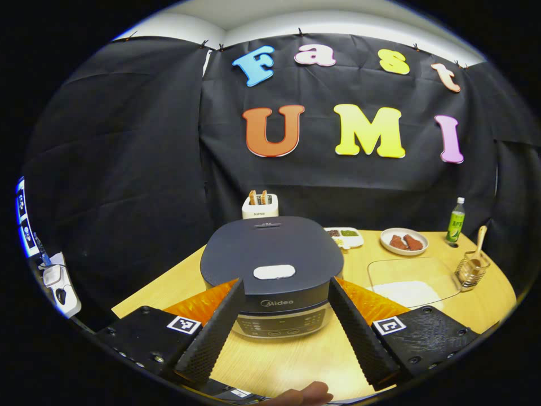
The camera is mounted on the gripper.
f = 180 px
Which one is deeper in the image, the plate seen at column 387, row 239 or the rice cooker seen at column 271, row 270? the plate
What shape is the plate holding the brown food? The plate holding the brown food is round.
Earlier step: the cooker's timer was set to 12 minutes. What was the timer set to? The timer was set to 12 minutes.
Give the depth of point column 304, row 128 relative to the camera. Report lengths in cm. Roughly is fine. 72 cm
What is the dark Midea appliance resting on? The dark Midea appliance is resting on the table.
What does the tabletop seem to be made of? Light-coloured wood
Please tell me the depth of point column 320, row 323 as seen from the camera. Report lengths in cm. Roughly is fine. 20 cm
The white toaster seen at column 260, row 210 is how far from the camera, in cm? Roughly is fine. 55 cm
